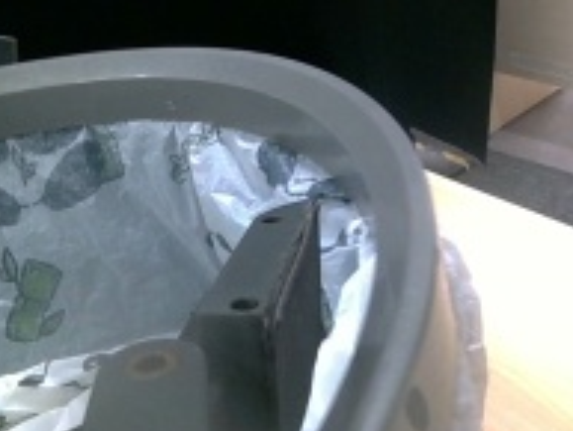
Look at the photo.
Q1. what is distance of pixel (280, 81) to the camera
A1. The distance between the lens and pixel (280, 81) is 0.217 meters.

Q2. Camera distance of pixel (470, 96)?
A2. Pixel (470, 96) lies at roughly 1.571 meters from the camera.

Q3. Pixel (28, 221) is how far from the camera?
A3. Pixel (28, 221) appears at a camera distance of 0.244 meters.

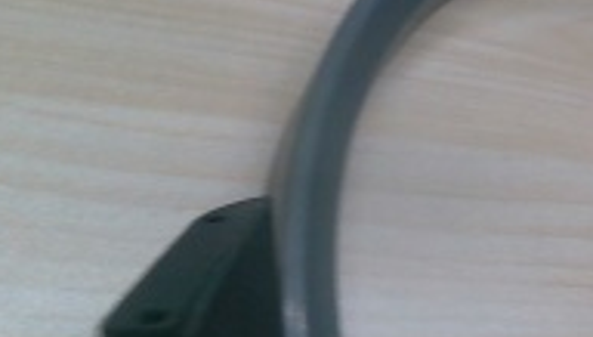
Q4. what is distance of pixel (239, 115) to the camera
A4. The distance between the lens and pixel (239, 115) is 0.151 meters.

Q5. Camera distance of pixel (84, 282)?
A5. Pixel (84, 282) lies at roughly 0.129 meters from the camera.

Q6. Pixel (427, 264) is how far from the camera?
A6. Pixel (427, 264) appears at a camera distance of 0.145 meters.

